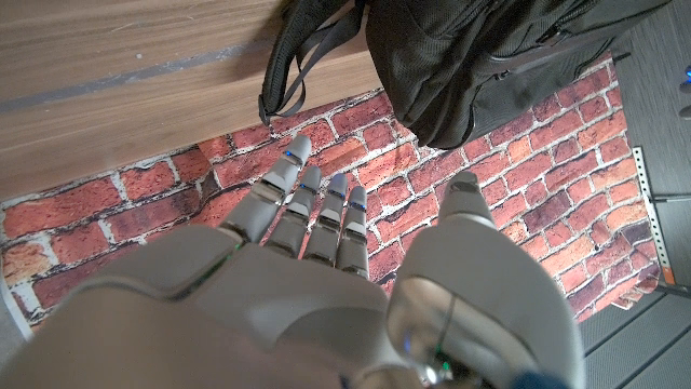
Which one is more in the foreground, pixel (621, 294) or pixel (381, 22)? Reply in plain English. Depth-wise, of pixel (621, 294) and pixel (381, 22), the nearer is pixel (381, 22).
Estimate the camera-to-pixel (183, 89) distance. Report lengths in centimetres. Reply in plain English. The z-distance from the camera to pixel (183, 89) is 33.4 cm.
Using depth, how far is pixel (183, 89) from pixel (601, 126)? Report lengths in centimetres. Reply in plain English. A string stretched from pixel (183, 89) to pixel (601, 126) would measure 112.7 cm.
